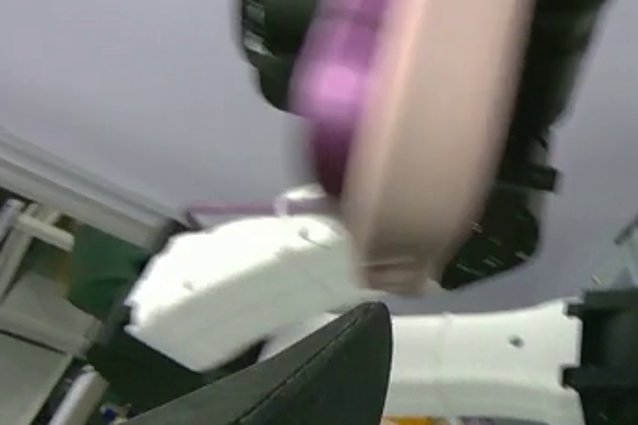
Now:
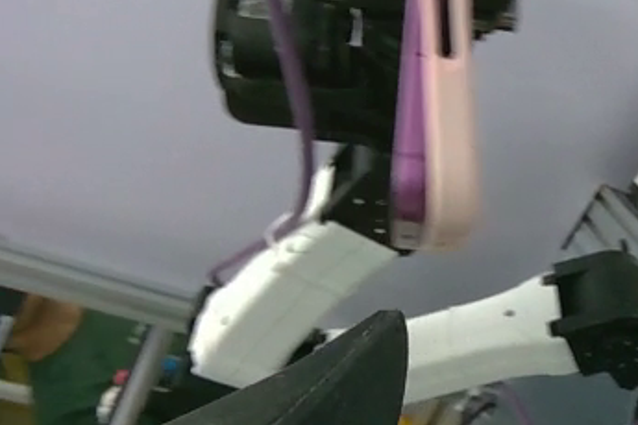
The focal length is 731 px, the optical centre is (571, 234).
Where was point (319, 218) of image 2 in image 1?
moved
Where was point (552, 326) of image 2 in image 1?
[564, 372]
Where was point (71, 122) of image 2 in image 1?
[72, 7]
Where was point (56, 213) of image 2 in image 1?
[51, 106]
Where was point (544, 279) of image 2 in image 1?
[569, 308]
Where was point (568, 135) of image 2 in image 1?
out of view
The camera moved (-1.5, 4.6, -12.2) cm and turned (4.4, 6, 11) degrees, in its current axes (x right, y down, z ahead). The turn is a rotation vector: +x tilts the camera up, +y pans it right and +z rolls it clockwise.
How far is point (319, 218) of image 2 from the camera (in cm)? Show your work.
In image 1: it moved, so can't triangulate
Depth by eye ≈ 40.7 cm
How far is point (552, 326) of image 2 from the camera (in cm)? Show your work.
In image 1: (564, 372)
Lens distortion: small
Corrected for the turn = (564, 372) rotated by (-4.4, -6, -11) degrees = (519, 438)
Disparity in y = 438 - 326 = 112 px
Pixels from centre = 438 - 234 = 204 px
Depth = (focal length · move down - pixels from centre · move ahead) / disparity = (731 · 4.6 - 204 · (-12.2)) / 112 = (3362.6 - (-2488.8)) / 112 = 5851.4 / 112 = 52.2 cm
